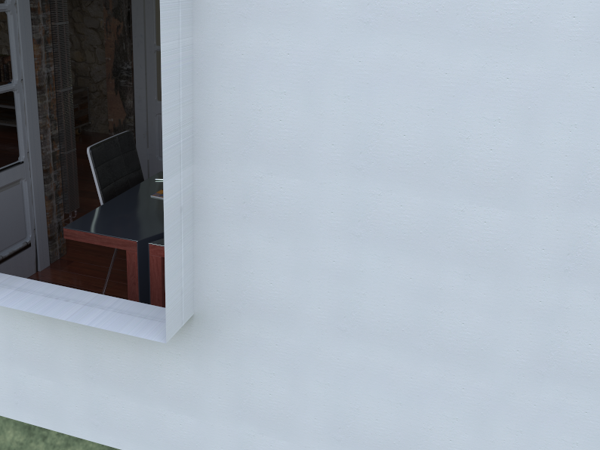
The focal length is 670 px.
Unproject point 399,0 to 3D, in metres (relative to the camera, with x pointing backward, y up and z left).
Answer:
(-1.85, 0.63, -0.28)

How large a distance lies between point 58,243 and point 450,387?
2.93m

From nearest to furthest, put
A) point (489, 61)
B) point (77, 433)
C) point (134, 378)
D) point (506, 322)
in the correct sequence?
point (489, 61), point (506, 322), point (134, 378), point (77, 433)

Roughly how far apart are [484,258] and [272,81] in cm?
85

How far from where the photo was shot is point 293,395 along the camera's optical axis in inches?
96.4

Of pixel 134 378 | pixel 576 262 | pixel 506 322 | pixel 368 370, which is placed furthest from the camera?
pixel 134 378

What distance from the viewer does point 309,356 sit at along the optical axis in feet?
7.78

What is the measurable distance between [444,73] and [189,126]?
83 cm

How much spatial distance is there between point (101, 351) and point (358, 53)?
5.09ft

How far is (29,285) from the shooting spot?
260 cm

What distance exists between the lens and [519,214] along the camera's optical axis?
1.97 meters

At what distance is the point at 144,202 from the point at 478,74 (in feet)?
7.04

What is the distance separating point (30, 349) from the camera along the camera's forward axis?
277 cm

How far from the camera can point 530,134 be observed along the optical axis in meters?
1.87

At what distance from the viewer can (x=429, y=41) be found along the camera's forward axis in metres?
1.86

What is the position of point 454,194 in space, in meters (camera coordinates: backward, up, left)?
(-2.00, 0.09, -0.46)

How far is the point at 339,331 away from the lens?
2.30 meters

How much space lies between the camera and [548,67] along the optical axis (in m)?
1.80

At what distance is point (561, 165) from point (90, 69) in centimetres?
604

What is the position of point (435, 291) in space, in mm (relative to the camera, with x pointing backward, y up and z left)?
(-2136, -210, -430)

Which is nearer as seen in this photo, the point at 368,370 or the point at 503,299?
the point at 503,299

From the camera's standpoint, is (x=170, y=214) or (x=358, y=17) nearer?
(x=358, y=17)

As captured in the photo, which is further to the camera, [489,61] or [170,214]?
[170,214]
